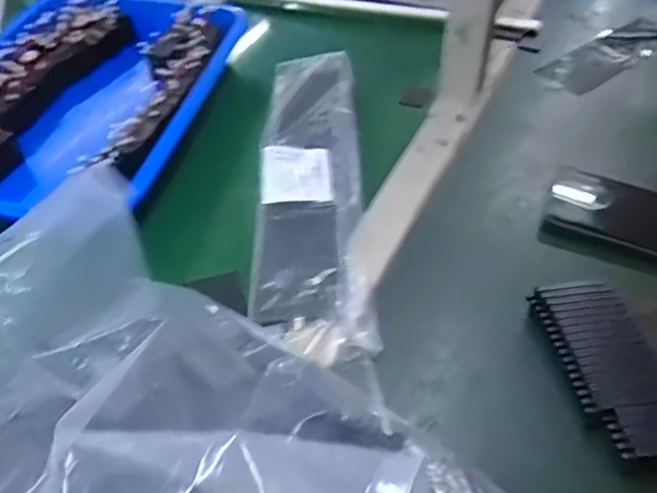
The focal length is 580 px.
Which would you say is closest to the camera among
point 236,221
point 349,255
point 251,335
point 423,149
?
point 251,335

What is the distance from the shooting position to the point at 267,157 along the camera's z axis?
1.798 feet

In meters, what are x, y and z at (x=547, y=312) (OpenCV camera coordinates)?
(0.153, 0.046, 0.406)

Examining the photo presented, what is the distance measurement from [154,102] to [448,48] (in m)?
0.299

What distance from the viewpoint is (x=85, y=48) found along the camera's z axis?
25.90 inches

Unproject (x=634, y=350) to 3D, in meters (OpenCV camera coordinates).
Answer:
(0.207, 0.071, 0.393)

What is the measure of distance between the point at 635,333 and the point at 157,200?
1.536ft

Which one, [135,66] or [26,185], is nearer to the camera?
[26,185]

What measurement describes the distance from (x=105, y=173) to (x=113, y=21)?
31.3 cm

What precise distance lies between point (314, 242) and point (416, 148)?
160 mm

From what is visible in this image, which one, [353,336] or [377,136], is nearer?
[353,336]

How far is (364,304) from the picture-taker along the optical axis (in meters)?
0.437

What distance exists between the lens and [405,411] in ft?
1.270

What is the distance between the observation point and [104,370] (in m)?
0.286

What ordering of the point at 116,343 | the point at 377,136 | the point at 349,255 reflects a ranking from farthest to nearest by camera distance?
the point at 377,136, the point at 349,255, the point at 116,343

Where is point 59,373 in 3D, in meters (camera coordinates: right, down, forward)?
(-0.129, 0.061, 0.279)

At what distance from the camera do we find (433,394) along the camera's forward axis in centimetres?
39.7

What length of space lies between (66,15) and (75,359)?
519 millimetres

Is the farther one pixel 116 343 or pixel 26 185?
pixel 26 185

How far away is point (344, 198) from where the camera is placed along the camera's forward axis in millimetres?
510

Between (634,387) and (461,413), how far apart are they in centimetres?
11.0

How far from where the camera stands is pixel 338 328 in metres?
0.424

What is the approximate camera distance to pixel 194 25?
64.9cm
